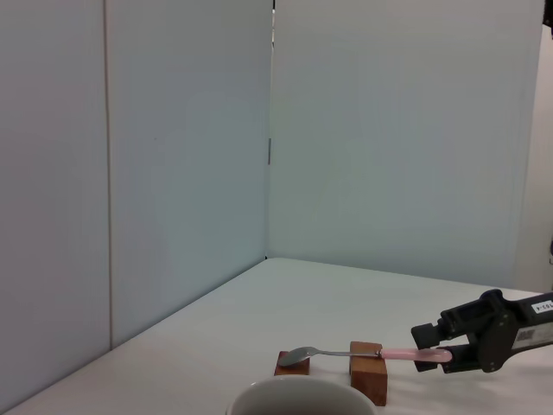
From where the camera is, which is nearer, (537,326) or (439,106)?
(537,326)

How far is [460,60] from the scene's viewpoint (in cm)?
77.5

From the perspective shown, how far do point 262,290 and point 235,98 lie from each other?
273mm

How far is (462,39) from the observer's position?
2.527ft

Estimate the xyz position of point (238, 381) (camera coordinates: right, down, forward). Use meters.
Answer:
(-0.030, 0.156, 0.480)

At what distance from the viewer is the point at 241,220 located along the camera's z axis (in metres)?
0.800

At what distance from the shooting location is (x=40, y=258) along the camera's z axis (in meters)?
0.434

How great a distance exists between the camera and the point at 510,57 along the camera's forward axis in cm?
75.7

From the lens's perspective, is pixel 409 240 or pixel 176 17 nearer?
pixel 176 17

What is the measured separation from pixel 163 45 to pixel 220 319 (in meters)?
0.316

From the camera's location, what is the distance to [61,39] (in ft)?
1.429

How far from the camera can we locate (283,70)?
2.811 ft

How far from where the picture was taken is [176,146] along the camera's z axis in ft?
2.002

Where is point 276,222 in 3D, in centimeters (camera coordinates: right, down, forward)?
(0.9, 2.2, 90.1)

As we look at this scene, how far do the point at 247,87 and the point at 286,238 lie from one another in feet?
0.876

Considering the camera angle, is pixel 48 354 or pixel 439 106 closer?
pixel 48 354

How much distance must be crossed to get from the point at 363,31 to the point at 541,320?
20.66 inches

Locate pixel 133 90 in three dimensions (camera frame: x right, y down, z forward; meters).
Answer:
(-0.137, -0.119, 0.527)

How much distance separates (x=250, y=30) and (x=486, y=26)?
0.337 meters

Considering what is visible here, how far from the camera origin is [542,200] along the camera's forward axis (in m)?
2.315

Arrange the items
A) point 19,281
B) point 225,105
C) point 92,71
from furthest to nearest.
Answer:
point 225,105, point 92,71, point 19,281

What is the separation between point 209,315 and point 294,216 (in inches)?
11.86

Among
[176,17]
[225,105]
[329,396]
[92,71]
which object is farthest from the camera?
[225,105]
